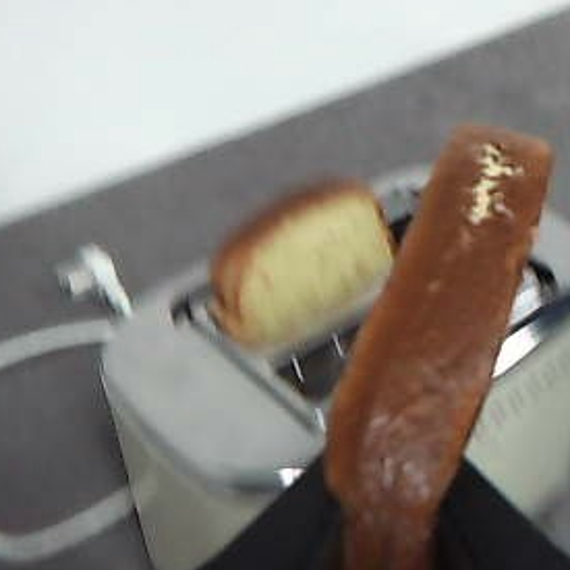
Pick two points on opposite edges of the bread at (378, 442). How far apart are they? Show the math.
Physical size ≈ 1.5 cm
Opposite edges: (328, 431), (461, 460)
Size in the image = √((461 − 328)² + (460 − 431)²) = 136 px
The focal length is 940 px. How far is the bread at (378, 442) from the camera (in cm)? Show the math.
Depth = focal length × physical size ÷ size in the image = 940 × 1.5 ÷ 136 = 10.4 cm
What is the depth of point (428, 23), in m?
1.069
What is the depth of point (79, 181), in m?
0.876
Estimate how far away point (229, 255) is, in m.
0.443
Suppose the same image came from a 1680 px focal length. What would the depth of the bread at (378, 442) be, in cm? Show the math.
Depth = focal length × physical size ÷ size in the image = 1680 × 1.5 ÷ 136 = 18.5 cm
